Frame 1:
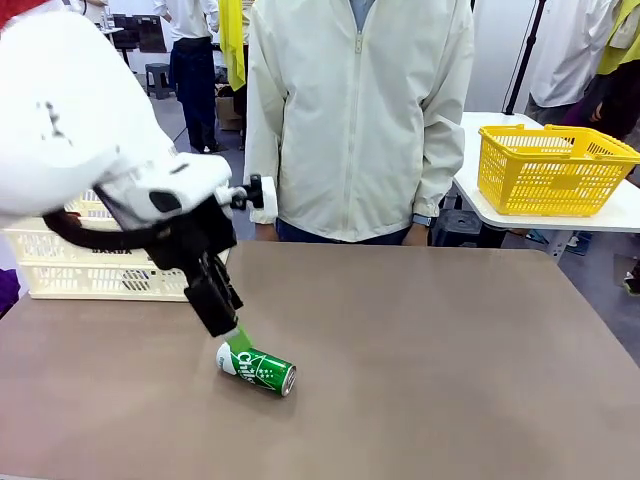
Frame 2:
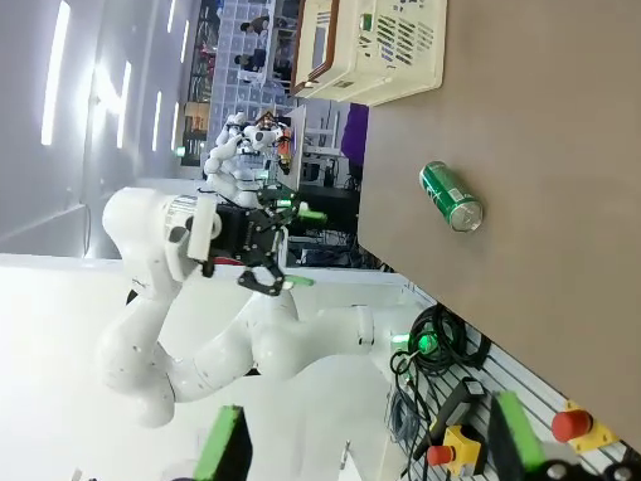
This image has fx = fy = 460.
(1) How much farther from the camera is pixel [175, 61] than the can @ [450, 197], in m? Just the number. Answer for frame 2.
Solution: 5.04
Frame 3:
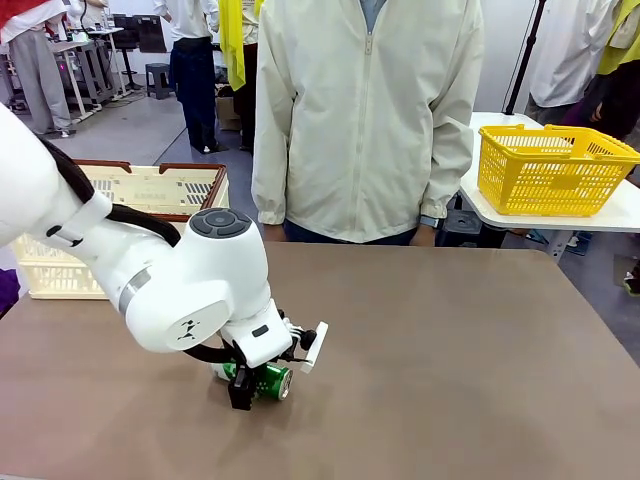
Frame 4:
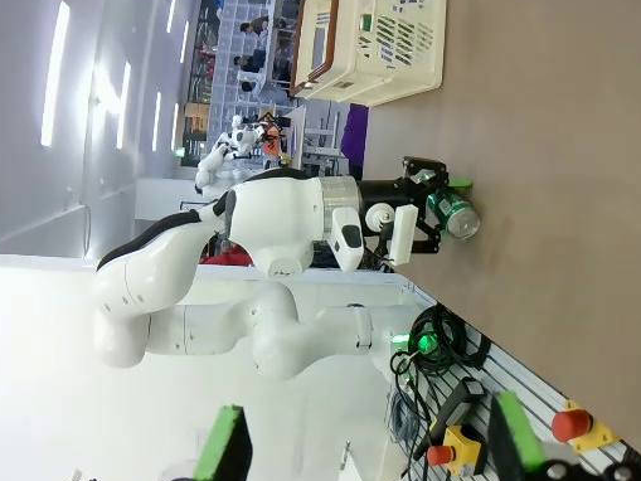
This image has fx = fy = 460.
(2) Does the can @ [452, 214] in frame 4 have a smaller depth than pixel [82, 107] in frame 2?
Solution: yes
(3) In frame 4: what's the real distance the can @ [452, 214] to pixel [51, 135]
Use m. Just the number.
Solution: 3.06
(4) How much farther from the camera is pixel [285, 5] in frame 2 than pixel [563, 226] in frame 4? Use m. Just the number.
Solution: 5.07
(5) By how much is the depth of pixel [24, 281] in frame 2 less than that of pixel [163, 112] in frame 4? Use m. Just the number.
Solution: 4.09
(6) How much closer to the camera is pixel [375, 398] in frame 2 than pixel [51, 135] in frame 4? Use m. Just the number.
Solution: 0.61
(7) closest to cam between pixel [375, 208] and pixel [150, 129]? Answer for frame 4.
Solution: pixel [375, 208]
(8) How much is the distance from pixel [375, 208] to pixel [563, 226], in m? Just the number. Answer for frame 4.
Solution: 0.23
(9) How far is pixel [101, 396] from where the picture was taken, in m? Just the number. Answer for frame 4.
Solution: 1.76
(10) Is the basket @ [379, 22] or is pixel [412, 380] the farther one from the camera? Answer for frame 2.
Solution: pixel [412, 380]
